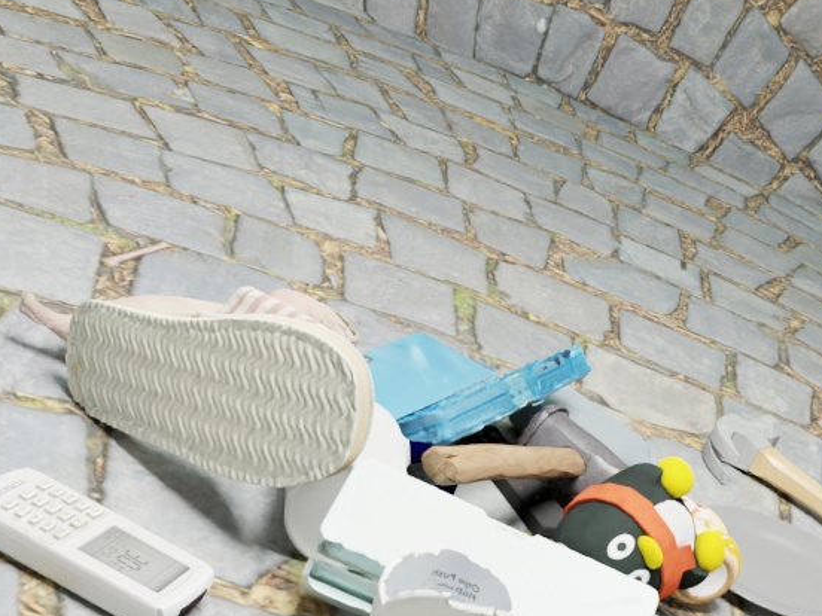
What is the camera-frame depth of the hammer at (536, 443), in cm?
96.6
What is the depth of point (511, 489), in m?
1.074
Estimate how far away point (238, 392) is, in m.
0.839
